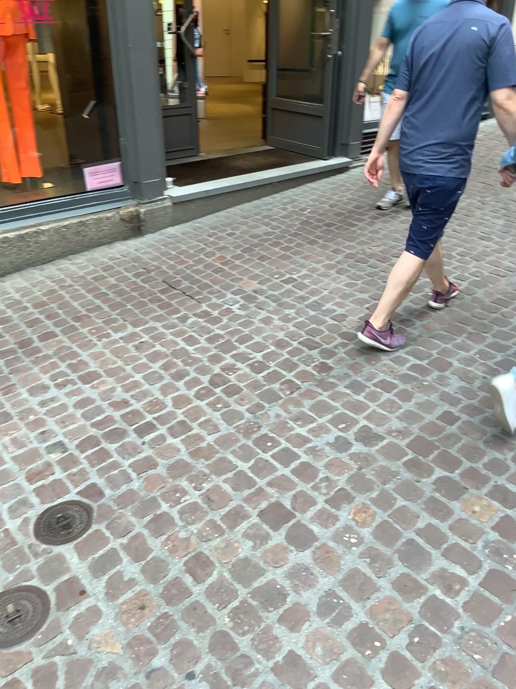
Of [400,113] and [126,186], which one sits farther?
[126,186]

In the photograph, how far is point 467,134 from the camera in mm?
2471

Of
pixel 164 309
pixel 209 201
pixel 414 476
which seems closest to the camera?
pixel 414 476

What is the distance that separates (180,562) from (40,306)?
208 centimetres

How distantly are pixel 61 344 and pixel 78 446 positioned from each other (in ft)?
2.79

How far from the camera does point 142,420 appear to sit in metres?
2.46

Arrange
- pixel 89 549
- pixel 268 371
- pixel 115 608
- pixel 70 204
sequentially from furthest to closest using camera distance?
pixel 70 204 → pixel 268 371 → pixel 89 549 → pixel 115 608

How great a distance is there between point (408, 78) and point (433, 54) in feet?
0.50

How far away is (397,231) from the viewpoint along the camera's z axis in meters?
4.18

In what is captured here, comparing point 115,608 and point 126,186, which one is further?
point 126,186

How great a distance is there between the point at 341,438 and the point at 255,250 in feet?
6.54

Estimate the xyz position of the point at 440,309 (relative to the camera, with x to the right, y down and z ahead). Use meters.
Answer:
(1.02, -0.15, 3.18)

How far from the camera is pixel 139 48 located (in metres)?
3.81

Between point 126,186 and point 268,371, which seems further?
point 126,186

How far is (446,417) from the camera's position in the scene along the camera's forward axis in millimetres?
2373

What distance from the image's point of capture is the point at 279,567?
178 centimetres

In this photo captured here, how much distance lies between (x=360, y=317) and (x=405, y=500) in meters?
1.32

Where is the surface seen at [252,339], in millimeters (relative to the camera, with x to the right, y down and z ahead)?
(-22, 11, 2988)

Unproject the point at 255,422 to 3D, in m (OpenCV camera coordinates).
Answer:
(-0.01, 0.36, 2.42)

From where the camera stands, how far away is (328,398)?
2.54 metres

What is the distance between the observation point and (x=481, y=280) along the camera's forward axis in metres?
3.46

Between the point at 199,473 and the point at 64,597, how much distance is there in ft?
2.07

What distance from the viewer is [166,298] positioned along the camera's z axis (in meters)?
3.41
